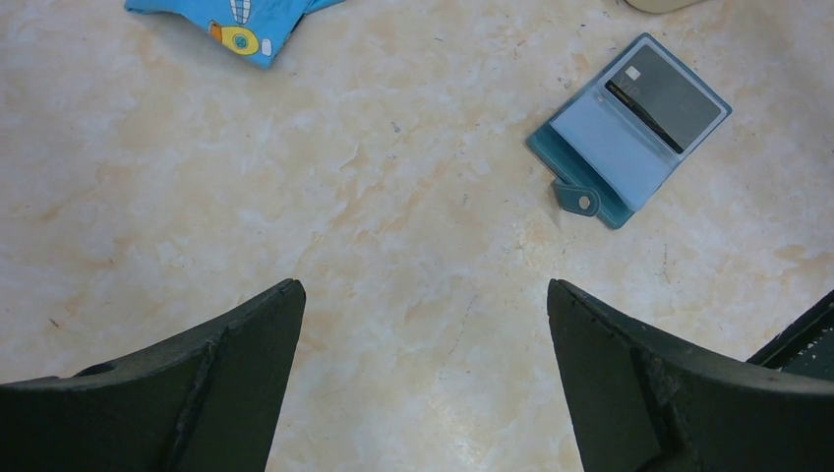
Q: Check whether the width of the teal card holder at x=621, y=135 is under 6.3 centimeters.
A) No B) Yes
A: A
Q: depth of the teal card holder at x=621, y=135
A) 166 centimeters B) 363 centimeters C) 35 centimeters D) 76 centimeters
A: C
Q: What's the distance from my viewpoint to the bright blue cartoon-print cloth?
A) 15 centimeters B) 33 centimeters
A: B
